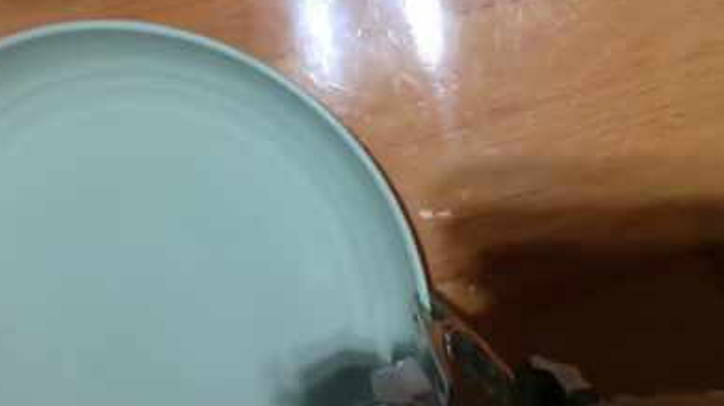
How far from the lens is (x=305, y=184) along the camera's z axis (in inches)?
10.87

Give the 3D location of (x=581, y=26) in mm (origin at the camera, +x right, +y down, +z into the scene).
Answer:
(69, -55, 268)

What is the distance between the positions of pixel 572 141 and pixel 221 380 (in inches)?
5.60

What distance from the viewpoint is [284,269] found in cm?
28.2

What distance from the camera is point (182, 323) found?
28.7 cm

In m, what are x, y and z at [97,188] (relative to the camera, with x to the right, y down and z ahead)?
(-0.090, -0.005, 0.283)

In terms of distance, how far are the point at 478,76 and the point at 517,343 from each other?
89mm

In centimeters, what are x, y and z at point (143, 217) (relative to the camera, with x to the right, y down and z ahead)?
(-7.4, 0.5, 28.4)

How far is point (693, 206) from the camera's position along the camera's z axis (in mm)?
272

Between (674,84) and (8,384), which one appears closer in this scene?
(674,84)

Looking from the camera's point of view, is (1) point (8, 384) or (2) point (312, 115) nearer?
(2) point (312, 115)

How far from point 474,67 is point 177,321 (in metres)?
0.132

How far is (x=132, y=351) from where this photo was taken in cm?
29.0

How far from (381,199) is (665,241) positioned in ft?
0.304

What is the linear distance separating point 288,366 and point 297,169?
68 millimetres

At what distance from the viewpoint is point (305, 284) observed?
28.2 cm

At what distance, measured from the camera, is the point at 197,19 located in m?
0.278

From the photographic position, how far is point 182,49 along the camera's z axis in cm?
26.0

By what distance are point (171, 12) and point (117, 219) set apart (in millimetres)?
73

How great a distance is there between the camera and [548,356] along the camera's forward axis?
0.924 ft

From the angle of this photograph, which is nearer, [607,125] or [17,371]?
[607,125]
